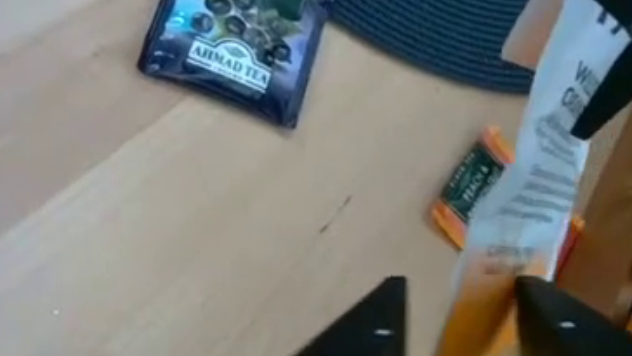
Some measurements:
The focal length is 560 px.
Operator: Next: the spot at pixel 485,297 or the spot at pixel 124,117, which is closer to the camera? Use a full sentence.
Robot: The spot at pixel 485,297 and the spot at pixel 124,117 differ in depth, and the closer of them is the spot at pixel 485,297.
Operator: Judge whether the spot at pixel 87,311 lies more than 11 centimetres away from the camera.
Robot: Yes
Operator: Find the depth of the spot at pixel 441,120. No need to be exact. Use a full sentence.
Robot: In this image, the depth of the spot at pixel 441,120 is roughly 27 centimetres.
Operator: Compare the depth of the spot at pixel 415,91 and the spot at pixel 490,290; which is closer to the camera? Use a full sentence.
Robot: Between the spot at pixel 415,91 and the spot at pixel 490,290, the one closer to the camera is the spot at pixel 490,290.
